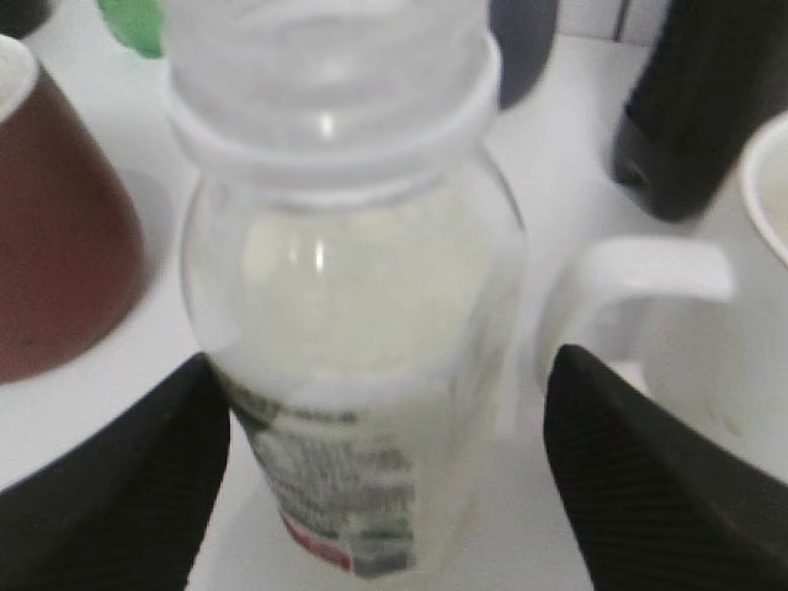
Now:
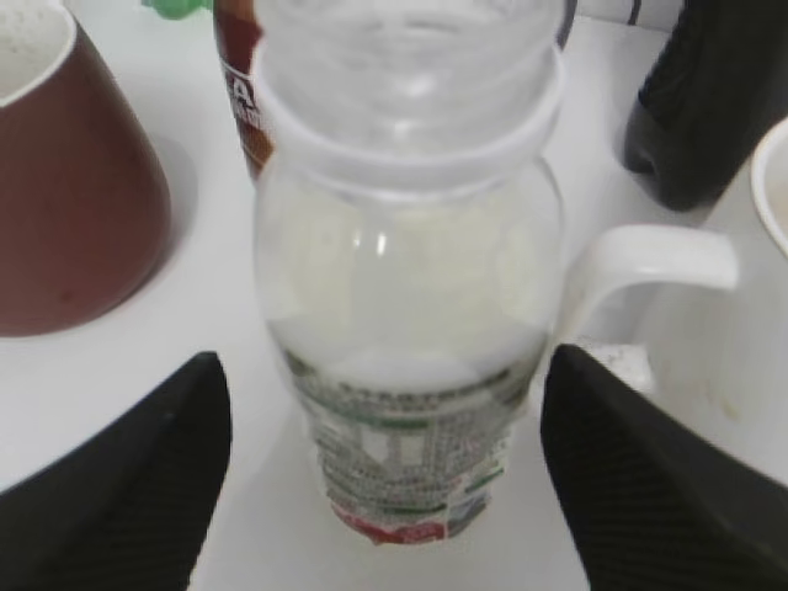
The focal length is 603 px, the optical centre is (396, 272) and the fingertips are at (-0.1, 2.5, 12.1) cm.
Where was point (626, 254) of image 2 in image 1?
[612, 267]
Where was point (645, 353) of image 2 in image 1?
[641, 370]
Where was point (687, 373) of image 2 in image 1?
[686, 390]
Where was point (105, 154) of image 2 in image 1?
[67, 193]
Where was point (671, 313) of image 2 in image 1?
[666, 328]
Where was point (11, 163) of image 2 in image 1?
out of view
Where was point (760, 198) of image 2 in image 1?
[752, 203]
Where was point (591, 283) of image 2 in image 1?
[577, 299]
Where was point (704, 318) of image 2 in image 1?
[700, 332]
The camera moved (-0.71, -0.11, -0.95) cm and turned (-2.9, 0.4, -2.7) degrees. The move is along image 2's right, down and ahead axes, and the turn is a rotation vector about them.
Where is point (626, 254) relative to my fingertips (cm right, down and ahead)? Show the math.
In image 1: (612, 267)
Lens distortion: small, but the point shifts too little to triangulate reliably
Estimated depth ≈ 13.3 cm
Right of the camera = (x - centre x) × depth / focal length = (626 - 396) × 13.3 / 603 = 5.1 cm
Down from the camera = (y - centre y) × depth / focal length = (254 - 272) × 13.3 / 603 = -0.4 cm
Offset = (right, down, depth) - fingertips = (5.1, -0.4, 13.3) - (-0.1, 2.5, 12.1) = (5.2, -2.9, 1.2) cm
Between the fingers? no
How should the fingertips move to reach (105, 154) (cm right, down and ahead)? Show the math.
In image 1: (67, 193)
Lens distortion: small
With the camera's turn undone = (67, 193) rotated by (2.9, -0.4, 2.7) degrees = (64, 146)
Shift in x = 64 - 105 = -41 px
Pixels from centre = 64 - 396 = -332 px
Depth = (focal length × move right - pixels from centre × move ahead) / shift = (603 × (-0.71) - (-332) × (-0.95)) / (-41) = (-428.13 - 315.4) / (-41) = -743.53 / (-41) = 18.1 cm
Right of the camera = (x - centre x) × depth / focal length = (105 - 396) × 18.1 / 603 = -8.7 cm
Down from the camera = (y - centre y) × depth / focal length = (154 - 272) × 18.1 / 603 = -3.5 cm
Offset = (right, down, depth) - fingertips = (-8.7, -3.5, 18.1) - (-0.1, 2.5, 12.1) = (-8.6, -6.0, 6.0) cm
Between the fingers? no
